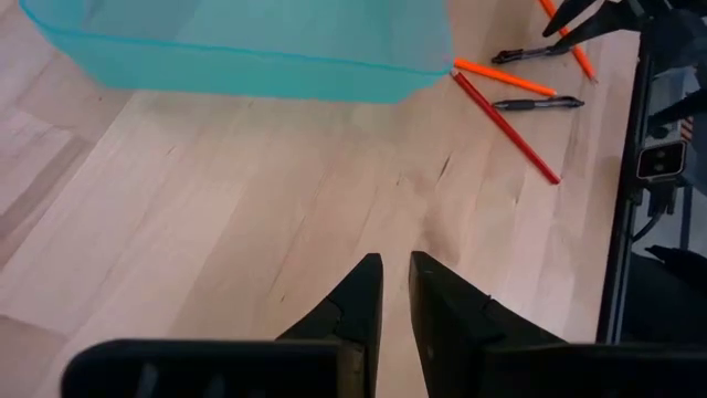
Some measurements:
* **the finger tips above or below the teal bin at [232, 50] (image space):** below
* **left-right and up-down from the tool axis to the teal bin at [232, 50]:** left: 8 cm and up: 7 cm
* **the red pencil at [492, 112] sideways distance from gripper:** right: 13 cm
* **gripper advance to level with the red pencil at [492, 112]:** 28 cm
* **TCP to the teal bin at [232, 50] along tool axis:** 12 cm
